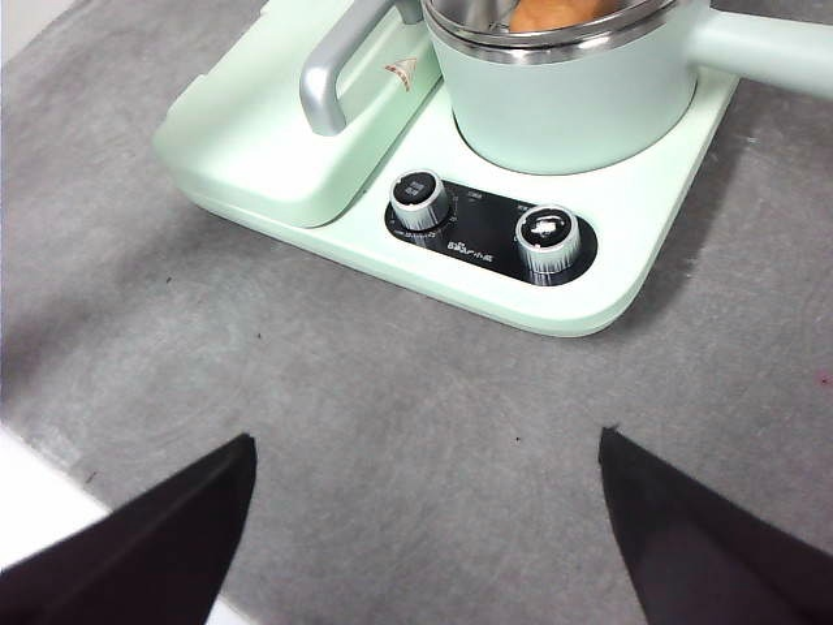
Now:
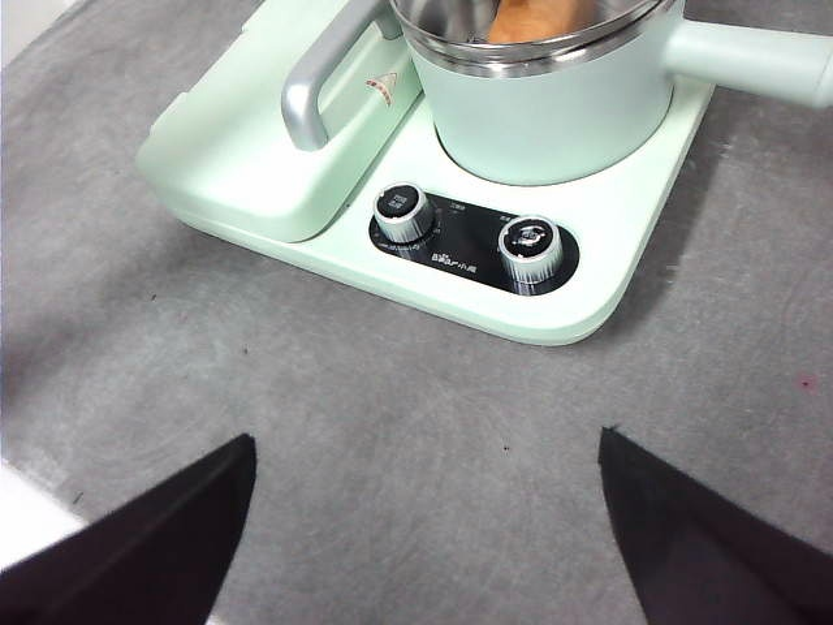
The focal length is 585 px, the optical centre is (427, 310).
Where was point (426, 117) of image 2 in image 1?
[444, 104]
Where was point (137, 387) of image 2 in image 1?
[151, 369]
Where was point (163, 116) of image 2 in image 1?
[180, 99]
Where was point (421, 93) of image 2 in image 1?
[440, 79]
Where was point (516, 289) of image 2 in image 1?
[532, 279]
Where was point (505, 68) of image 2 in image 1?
[527, 54]
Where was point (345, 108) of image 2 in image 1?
[363, 93]
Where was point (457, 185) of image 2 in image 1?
[474, 173]
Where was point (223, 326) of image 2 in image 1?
[237, 310]
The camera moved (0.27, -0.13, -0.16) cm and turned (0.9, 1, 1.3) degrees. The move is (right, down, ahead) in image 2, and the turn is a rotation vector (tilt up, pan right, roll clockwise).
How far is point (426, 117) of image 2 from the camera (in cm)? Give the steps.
In image 1: (444, 104)
Lens distortion: small
Without the rotation = (444, 104) rotated by (-0.9, -1, -1.3) degrees = (429, 114)
Shift in x = 429 - 426 = 3 px, too small to triangulate
Depth: about 41.1 cm
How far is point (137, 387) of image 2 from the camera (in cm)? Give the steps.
In image 1: (151, 369)
Lens distortion: small
Without the rotation = (151, 369) rotated by (-0.9, -1, -1.3) degrees = (139, 385)
Shift in x = 139 - 137 = 2 px, too small to triangulate
Depth: about 42.8 cm
